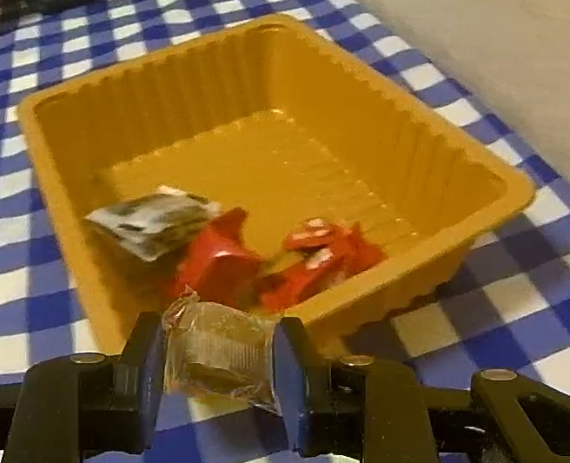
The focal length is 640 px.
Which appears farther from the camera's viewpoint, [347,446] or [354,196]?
[354,196]

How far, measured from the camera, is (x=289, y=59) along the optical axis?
0.456m

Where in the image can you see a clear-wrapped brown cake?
(222, 344)

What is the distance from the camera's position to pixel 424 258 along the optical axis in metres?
0.272

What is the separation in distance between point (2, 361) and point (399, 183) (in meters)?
0.246

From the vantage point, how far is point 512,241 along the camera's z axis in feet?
1.181

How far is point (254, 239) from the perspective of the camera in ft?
1.261

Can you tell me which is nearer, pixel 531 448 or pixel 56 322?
pixel 531 448

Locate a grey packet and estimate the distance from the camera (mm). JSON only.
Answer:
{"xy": [148, 222], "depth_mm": 323}

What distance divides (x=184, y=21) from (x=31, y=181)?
25.7 cm

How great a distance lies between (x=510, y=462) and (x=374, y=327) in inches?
10.06

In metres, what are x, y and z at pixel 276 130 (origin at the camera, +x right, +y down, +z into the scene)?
(-0.006, -0.072, 0.464)

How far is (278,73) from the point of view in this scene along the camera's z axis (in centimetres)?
46.9

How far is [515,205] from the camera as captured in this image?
28.7 cm

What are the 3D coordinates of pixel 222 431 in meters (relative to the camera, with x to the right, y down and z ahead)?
(-0.027, 0.092, 0.289)

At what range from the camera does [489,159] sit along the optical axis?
31.5cm

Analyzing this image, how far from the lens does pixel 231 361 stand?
137 mm

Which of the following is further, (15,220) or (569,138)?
(15,220)

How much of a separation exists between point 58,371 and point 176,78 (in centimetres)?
38.0
